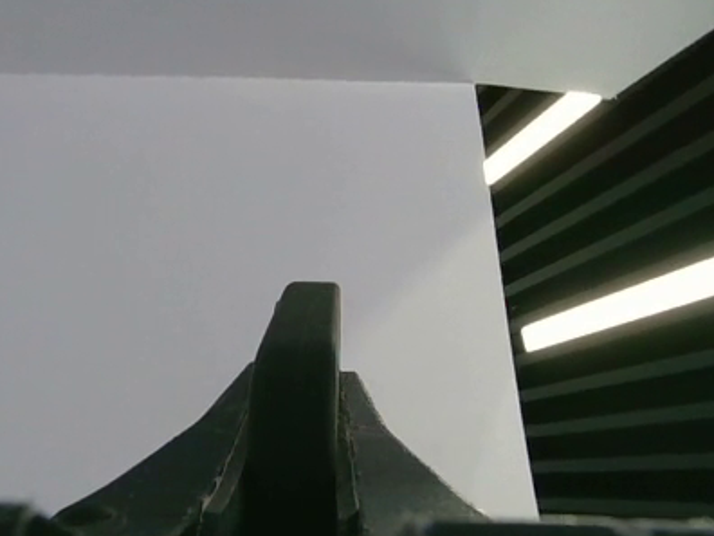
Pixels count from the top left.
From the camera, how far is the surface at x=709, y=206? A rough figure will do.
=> 220 centimeters
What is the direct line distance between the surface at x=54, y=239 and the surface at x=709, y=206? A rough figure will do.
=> 197 centimeters
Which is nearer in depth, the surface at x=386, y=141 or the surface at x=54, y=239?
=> the surface at x=54, y=239
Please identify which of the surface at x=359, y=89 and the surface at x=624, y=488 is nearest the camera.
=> the surface at x=359, y=89
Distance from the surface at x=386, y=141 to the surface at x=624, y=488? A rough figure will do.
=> 208 centimeters
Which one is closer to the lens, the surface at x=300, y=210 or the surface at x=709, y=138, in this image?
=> the surface at x=300, y=210
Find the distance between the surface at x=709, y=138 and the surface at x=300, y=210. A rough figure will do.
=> 166 centimeters
